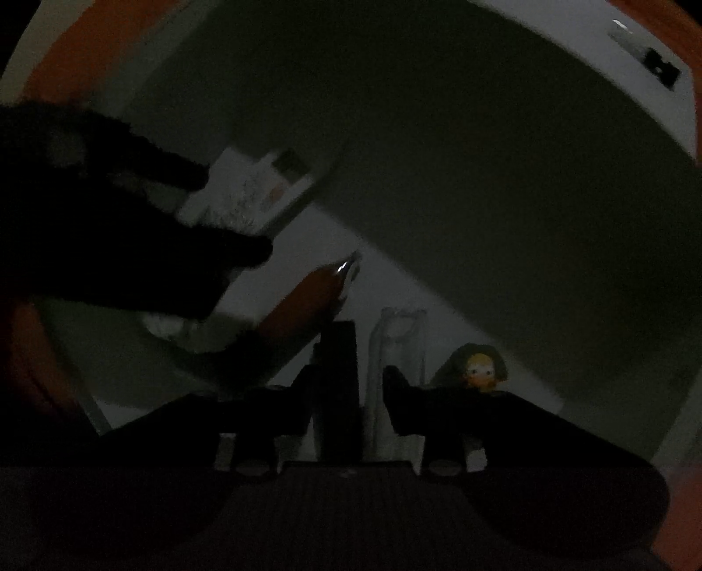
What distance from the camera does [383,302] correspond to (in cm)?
24.4

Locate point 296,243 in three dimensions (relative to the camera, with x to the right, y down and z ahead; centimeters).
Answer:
(-4.9, -4.9, 25.7)

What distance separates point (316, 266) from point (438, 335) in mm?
108

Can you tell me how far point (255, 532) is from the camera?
39mm

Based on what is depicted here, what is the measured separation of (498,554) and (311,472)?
0.121ft

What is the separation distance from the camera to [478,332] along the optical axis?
9.16 inches

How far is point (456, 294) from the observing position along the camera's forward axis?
0.771 ft

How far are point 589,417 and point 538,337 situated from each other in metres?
0.089

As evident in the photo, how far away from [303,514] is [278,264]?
0.753 ft

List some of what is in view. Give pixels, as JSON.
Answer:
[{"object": "figurine", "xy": [478, 371]}, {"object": "clear tube", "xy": [402, 343]}, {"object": "amber vial", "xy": [303, 308]}]

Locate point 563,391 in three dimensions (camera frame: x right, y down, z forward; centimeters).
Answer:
(16.4, 6.9, 21.7)

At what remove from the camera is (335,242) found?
254 mm

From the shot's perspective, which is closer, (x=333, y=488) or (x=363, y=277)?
(x=333, y=488)

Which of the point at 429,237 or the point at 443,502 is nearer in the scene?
the point at 443,502

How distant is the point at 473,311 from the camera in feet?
0.764

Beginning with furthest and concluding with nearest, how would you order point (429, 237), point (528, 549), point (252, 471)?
1. point (429, 237)
2. point (252, 471)
3. point (528, 549)

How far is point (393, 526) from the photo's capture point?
0.042m

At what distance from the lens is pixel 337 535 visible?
0.040 meters
